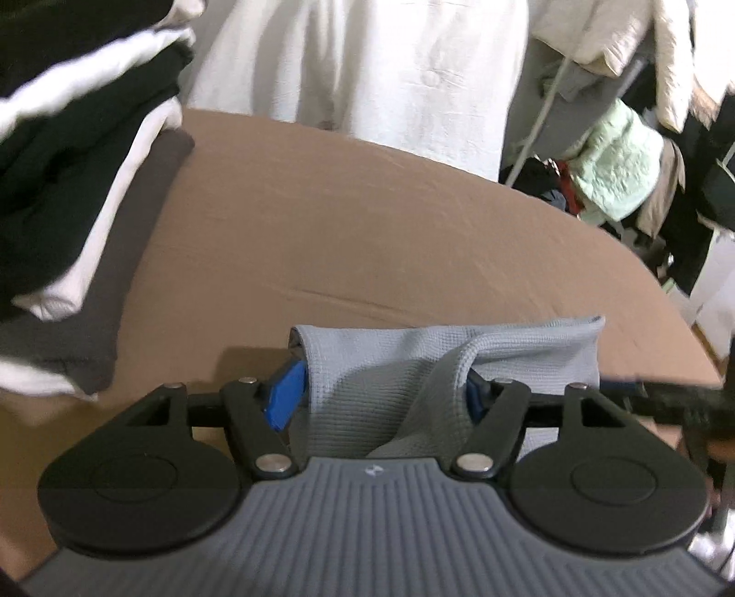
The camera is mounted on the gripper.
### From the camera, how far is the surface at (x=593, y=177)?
Looks like 1066 mm.

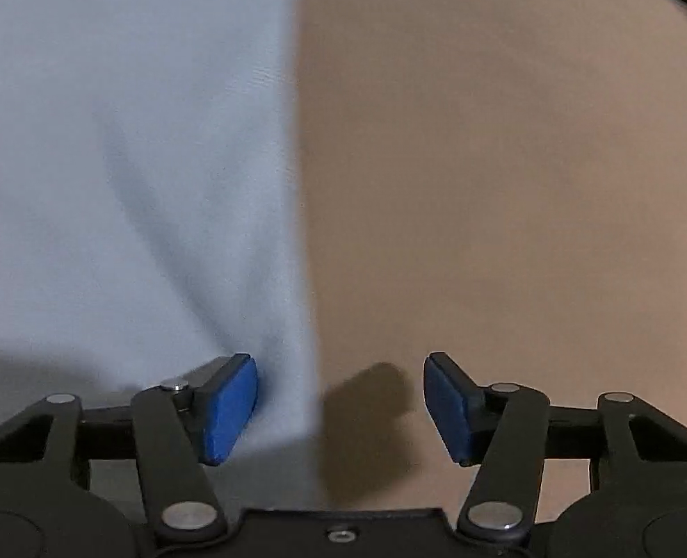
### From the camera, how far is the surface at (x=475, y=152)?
Looks like 233 mm.

